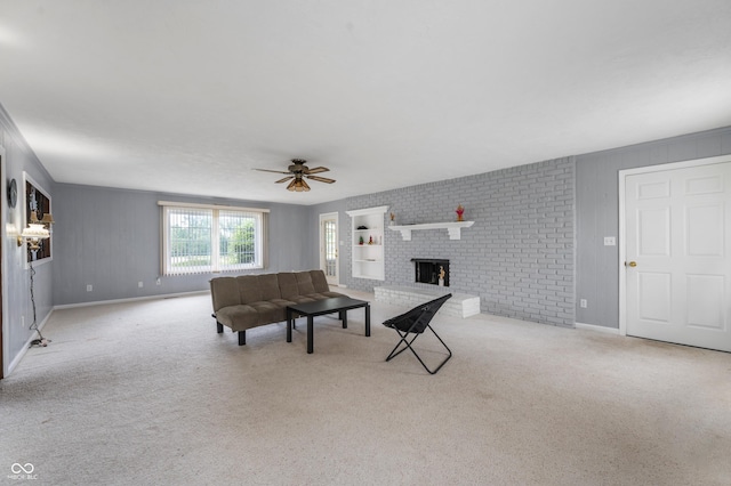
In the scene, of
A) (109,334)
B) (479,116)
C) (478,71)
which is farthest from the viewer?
(109,334)

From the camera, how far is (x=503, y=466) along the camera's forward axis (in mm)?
1808

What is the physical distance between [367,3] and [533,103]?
188 cm

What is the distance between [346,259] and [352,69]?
6.55 m

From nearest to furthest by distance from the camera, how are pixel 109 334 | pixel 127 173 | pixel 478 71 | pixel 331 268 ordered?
pixel 478 71
pixel 109 334
pixel 127 173
pixel 331 268

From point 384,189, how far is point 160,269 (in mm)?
5233

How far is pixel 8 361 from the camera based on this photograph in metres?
3.10

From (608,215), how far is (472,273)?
2.15 meters

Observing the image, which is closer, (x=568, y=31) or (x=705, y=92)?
(x=568, y=31)

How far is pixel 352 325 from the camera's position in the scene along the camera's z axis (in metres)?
4.71

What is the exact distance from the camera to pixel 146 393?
270 cm

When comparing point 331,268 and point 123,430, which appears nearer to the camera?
point 123,430

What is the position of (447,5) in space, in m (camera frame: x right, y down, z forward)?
(0.41, -1.19, 1.67)

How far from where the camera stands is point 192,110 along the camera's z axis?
297 cm

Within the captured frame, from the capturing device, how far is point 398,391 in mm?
2672

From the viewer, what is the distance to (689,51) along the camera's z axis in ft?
6.86

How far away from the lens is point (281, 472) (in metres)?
1.75

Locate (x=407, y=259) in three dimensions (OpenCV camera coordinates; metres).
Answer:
(0.87, 0.35, 6.97)

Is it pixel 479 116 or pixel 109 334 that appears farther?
pixel 109 334

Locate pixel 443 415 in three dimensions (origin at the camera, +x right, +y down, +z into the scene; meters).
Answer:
(0.54, 1.20, 2.31)

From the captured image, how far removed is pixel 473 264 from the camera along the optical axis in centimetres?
578

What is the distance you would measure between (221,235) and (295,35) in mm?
7189

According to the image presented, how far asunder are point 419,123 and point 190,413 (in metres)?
3.16
